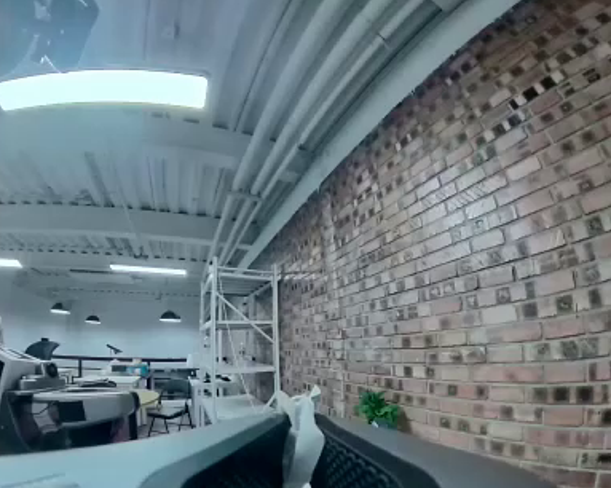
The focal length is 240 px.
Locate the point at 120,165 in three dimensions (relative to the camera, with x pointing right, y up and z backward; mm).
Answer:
(-1859, 896, -2133)

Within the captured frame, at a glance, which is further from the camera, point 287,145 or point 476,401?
point 287,145

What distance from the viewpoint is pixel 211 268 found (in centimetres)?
199.7

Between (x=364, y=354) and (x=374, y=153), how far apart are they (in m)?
1.050

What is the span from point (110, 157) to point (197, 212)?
4.359 feet

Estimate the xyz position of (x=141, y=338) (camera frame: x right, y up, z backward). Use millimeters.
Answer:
(-3089, -1640, -3698)

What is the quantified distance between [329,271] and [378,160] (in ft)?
2.315

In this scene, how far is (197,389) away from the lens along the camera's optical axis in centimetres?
232.8

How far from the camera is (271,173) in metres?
1.945

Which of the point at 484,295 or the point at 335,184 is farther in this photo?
the point at 335,184

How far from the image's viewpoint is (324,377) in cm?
134.5

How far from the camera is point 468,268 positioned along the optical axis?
2.400 ft

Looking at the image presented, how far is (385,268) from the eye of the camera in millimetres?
1083

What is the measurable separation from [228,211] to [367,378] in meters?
2.008

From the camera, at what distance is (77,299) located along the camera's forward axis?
3.452 metres

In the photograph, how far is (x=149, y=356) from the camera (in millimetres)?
3652

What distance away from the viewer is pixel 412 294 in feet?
3.023

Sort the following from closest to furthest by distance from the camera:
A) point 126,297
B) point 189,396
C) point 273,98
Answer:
point 273,98 < point 189,396 < point 126,297

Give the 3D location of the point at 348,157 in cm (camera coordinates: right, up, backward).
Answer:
(26.4, 54.2, -149.8)

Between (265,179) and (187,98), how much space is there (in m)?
0.847

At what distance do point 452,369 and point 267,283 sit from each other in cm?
192.8

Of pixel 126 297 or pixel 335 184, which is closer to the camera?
pixel 335 184

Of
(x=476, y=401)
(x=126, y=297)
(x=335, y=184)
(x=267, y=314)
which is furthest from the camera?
(x=126, y=297)
